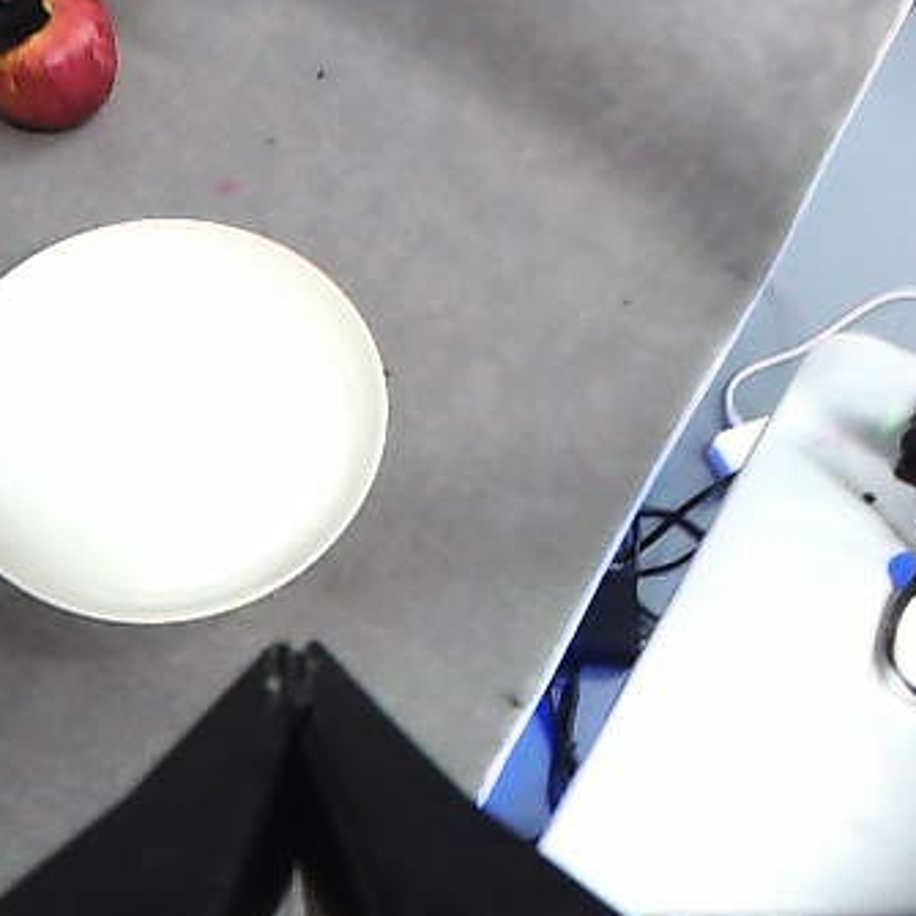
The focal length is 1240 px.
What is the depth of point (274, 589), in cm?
50.7
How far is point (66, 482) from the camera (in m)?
0.54
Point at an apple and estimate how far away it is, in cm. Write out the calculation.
Location: (50, 77)
Opposite edges: (11, 122), (102, 3)
Apparent span = sqrt((102 - 11)**2 + (122 - 3)**2) = 150 px
Physical span ~ 7.4 cm
Distance from the camera = focal length * physical span / apparent span = 1240 * 7.4 / 150 = 61.2 cm
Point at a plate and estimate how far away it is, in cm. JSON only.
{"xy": [159, 397], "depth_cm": 56.4}
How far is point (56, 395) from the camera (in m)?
0.56
